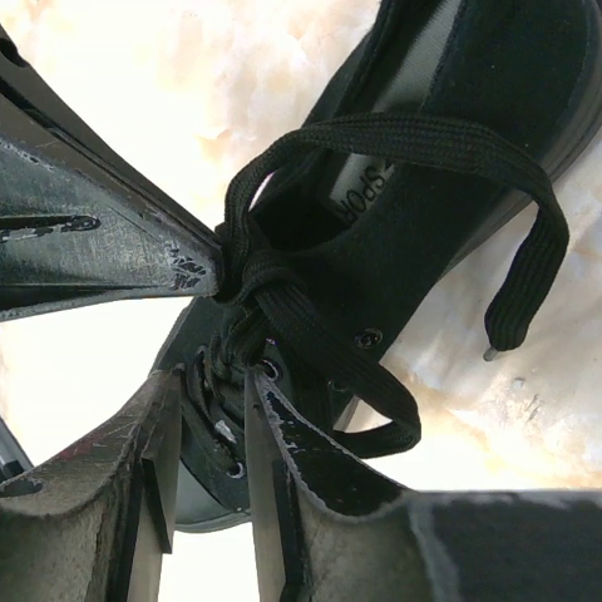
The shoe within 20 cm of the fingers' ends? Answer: yes
